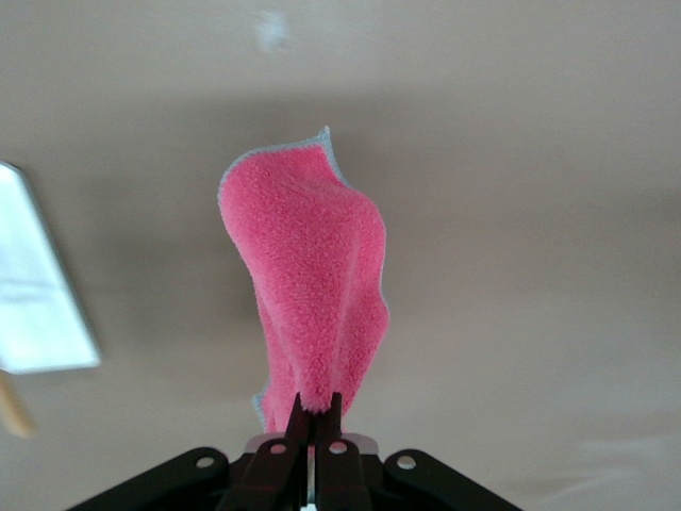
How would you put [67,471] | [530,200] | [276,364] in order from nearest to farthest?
[276,364], [530,200], [67,471]

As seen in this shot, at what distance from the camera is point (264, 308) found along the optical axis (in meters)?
0.169

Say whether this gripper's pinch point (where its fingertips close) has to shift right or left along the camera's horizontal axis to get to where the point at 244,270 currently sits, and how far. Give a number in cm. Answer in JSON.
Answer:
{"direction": "left", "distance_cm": 9.9}

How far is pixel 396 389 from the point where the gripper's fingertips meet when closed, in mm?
422

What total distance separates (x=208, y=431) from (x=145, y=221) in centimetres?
31.3

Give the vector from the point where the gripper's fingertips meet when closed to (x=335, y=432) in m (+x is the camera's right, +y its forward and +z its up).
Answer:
(0.008, -0.034, 0.007)

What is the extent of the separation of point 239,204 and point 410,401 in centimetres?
47.8

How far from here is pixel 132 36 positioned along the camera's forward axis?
342 millimetres

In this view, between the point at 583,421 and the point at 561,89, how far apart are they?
505mm

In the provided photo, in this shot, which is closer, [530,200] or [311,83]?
[311,83]

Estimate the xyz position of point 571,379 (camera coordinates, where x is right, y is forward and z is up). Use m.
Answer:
(0.328, 0.588, -0.172)

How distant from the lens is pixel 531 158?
1.398ft

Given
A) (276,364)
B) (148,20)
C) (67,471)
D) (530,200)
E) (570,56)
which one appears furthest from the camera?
(67,471)

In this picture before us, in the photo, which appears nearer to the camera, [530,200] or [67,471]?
[530,200]

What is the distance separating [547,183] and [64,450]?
27.52 inches

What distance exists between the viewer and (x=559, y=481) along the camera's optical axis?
2.312 ft

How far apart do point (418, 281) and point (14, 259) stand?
429 millimetres

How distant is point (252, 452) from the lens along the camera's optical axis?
4.91 inches

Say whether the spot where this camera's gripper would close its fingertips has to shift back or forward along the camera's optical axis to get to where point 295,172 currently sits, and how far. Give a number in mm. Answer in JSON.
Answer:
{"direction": "forward", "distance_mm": 24}

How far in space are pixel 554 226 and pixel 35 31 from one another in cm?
53.0

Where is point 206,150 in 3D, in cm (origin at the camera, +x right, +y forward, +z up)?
(-13.0, 39.1, 10.4)

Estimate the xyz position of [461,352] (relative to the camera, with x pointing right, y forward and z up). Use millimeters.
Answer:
(155, 543, -122)

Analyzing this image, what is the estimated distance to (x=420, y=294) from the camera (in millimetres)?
492

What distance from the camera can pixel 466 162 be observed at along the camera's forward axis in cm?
42.1

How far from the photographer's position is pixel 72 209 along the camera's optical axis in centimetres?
40.4

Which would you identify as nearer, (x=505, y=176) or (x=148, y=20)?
(x=148, y=20)

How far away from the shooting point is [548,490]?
2.343 feet
